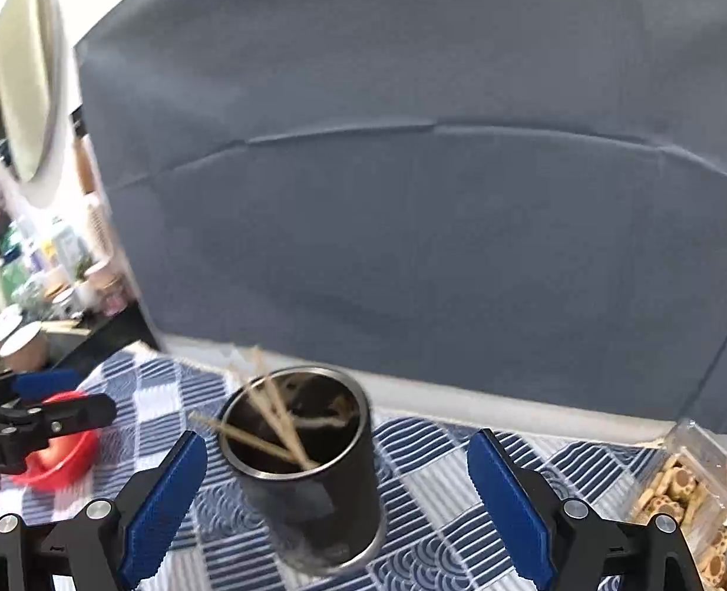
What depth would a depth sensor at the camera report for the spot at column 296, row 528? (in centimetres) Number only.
20.5
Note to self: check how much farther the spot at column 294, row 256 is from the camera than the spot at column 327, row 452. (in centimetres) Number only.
15.7
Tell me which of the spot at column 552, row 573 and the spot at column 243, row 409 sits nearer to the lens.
spot at column 552, row 573
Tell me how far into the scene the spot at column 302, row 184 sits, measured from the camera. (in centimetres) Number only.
37.3
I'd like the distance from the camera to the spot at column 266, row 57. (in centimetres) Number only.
31.2
